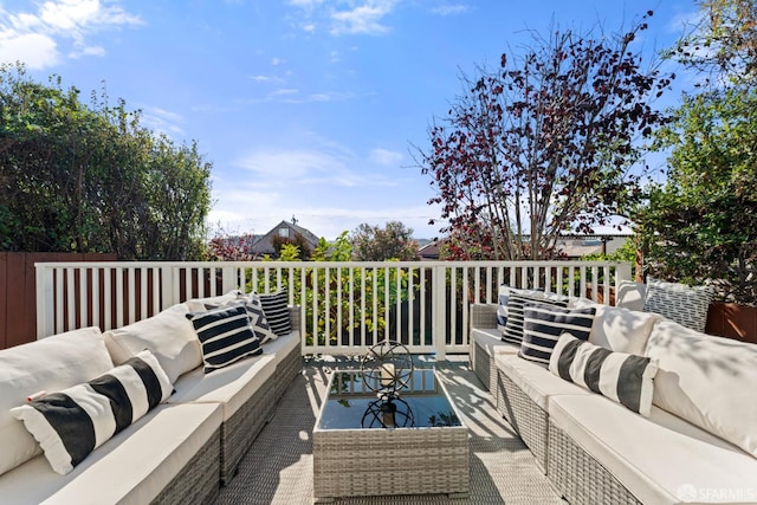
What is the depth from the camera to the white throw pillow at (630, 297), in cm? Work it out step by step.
Edge pixels: (615, 295), (645, 295)
True size across the view ≈ 26.8 cm
Apparent size = 645 - 615 = 30 px
Focal length ≈ 380 px
Distance from the camera = focal length * true size / apparent size = 380 * 26.8 / 30 = 339.5 cm
